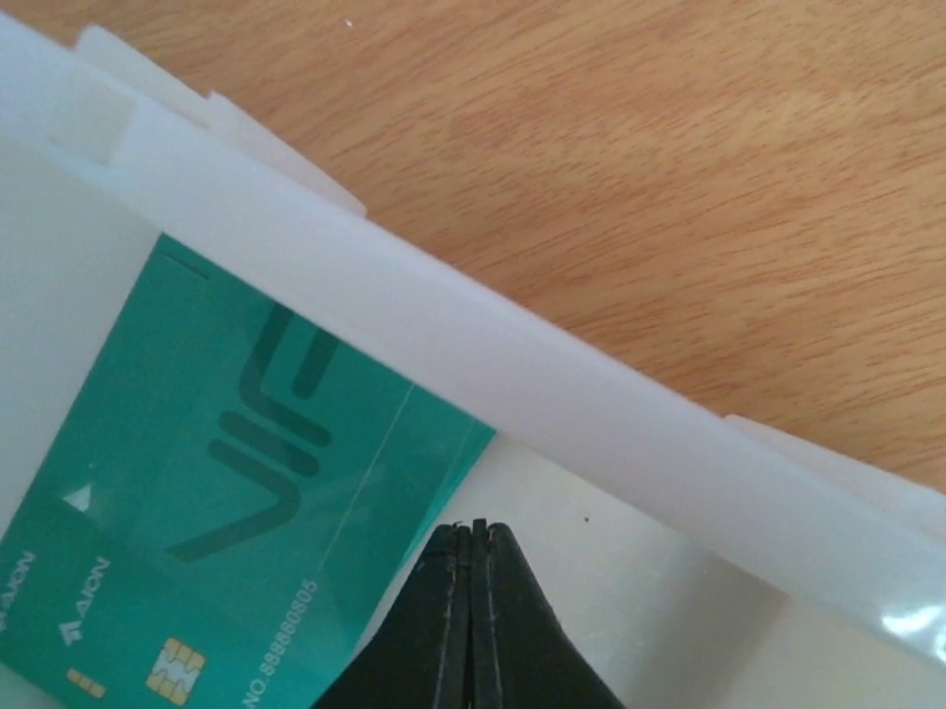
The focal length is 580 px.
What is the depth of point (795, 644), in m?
0.122
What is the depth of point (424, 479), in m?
0.102
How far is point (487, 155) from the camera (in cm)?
12.6
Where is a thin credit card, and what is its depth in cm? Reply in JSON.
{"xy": [238, 486], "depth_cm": 10.5}
